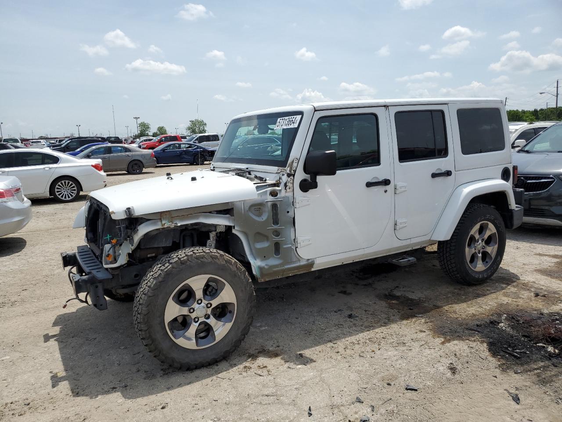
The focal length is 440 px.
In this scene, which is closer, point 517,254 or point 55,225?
point 517,254

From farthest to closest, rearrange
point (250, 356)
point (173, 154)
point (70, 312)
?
point (173, 154) > point (70, 312) > point (250, 356)

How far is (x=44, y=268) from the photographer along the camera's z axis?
20.5ft

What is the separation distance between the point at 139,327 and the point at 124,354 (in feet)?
2.41

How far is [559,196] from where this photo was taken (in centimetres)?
709

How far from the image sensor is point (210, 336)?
3.52m

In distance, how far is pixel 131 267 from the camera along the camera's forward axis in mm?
3656

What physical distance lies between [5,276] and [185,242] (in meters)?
3.60

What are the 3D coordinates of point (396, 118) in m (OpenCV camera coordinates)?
(1.16, -0.92, 4.44)

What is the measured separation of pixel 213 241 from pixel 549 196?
5.96 m

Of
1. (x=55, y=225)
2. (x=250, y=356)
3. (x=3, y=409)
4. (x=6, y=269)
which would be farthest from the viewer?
(x=55, y=225)

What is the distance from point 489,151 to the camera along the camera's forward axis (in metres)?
5.15

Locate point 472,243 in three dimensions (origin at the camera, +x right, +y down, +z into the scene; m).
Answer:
(2.16, 0.37, 5.00)

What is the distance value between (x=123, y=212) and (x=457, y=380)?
273cm

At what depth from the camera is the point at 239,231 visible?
3740 mm

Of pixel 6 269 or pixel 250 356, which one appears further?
pixel 6 269

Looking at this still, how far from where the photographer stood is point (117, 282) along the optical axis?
142 inches

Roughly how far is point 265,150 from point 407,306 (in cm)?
220

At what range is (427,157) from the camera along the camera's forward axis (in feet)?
15.2

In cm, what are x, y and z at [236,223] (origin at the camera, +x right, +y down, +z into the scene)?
(-37, 10, 369)

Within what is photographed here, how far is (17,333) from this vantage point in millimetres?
4238

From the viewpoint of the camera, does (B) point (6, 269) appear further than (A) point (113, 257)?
Yes

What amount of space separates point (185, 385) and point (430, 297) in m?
2.85
